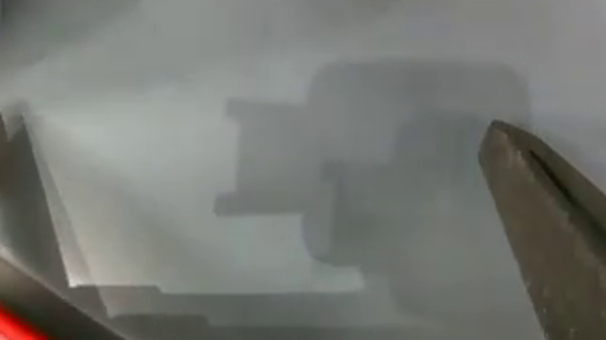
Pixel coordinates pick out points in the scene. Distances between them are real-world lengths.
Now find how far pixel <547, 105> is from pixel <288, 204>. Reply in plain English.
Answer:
Pixel <547, 105> lies at a distance from pixel <288, 204> of about 2.5 inches.
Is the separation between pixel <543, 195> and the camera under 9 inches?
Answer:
Yes.
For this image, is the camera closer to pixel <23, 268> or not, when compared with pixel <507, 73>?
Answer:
Yes.
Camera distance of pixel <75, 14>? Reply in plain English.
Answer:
Pixel <75, 14> is at a depth of 4.9 inches.
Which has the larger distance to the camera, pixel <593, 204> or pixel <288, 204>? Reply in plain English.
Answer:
In terms of distance to the camera, between pixel <593, 204> and pixel <288, 204> the larger belongs to pixel <288, 204>.
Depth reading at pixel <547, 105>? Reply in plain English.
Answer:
The distance between the lens and pixel <547, 105> is 5.8 inches.
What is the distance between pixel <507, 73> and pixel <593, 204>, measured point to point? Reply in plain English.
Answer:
The segment joining pixel <507, 73> and pixel <593, 204> has a length of 1.9 inches.
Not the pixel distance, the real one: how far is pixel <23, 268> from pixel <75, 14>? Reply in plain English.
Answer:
Going straight from pixel <23, 268> to pixel <75, 14> covers 2.2 inches.
